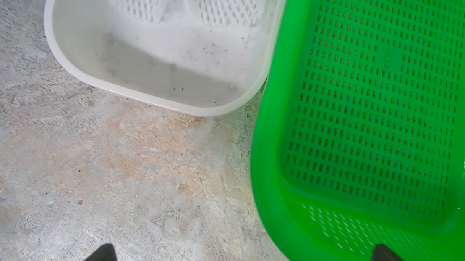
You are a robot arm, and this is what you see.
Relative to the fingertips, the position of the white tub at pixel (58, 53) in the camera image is higher.
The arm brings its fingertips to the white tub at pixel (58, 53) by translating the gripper 12.6 cm to the left, 4.1 cm up and 11.1 cm forward.
